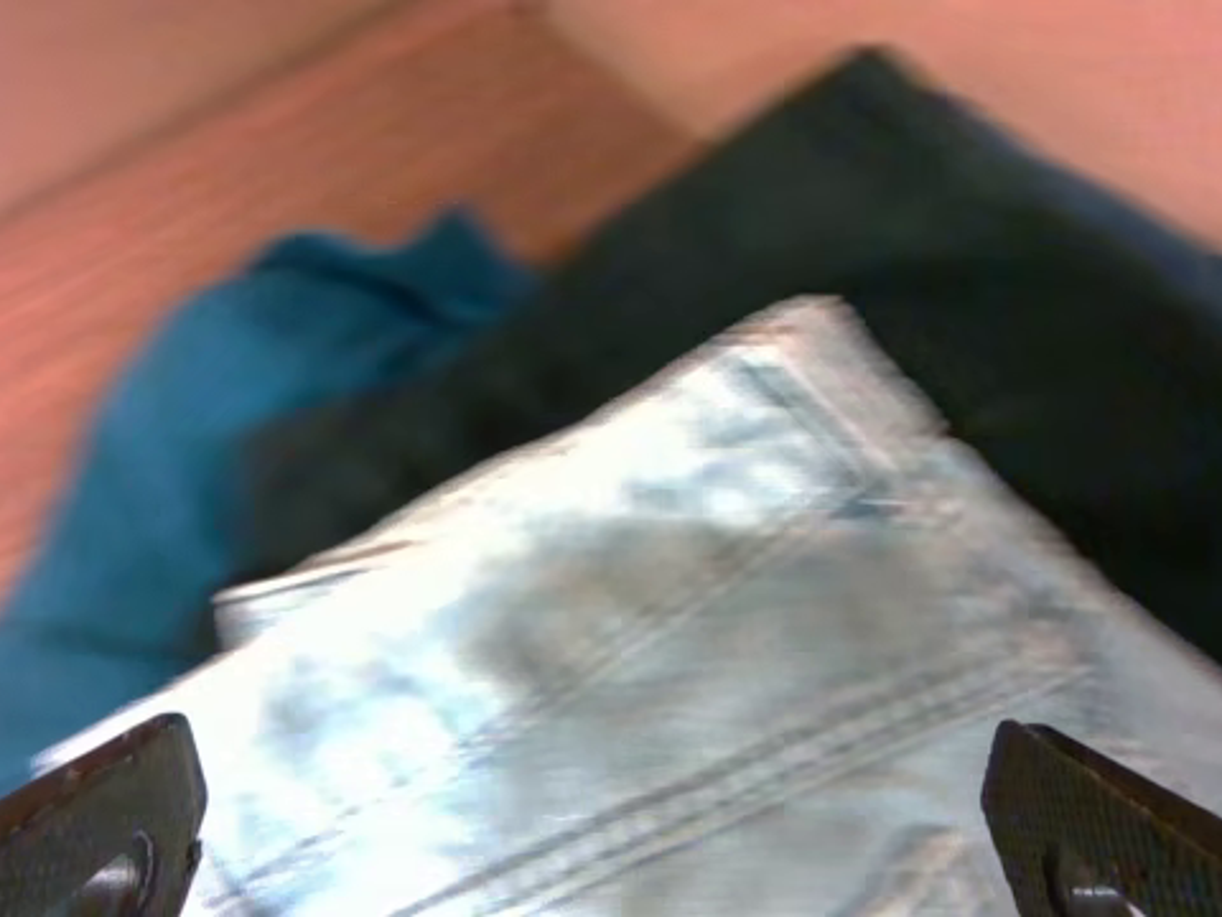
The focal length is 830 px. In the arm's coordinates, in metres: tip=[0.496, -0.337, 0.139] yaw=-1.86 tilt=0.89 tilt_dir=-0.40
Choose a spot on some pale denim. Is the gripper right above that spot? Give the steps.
Pale denim: pixel (630, 696)
Going straight down, the gripper lands at: (569, 795)
Offset right in the picture: about 0.011 m
Offset up in the picture: about 0.017 m
Picture right, in the arm's axes = (cos(yaw), sin(yaw)) = (cos(-1.86), sin(-1.86)) = (-0.285, -0.958)
Picture up, in the arm's axes = (-sin(yaw), cos(yaw)) = (0.958, -0.285)
Move = offset right * picture right + offset up * picture up = 0.011 * (-0.285, -0.958) + 0.017 * (0.958, -0.285) = (0.013, -0.015) m
New position = tip + move = (0.496, -0.337) + (0.013, -0.015) = (0.509, -0.352) m
Distance to move = sqrt(0.013^2 + (-0.015)^2) = 0.01985 m
Lined up (within 0.02 m)? 0.01985 < 0.02, so yes
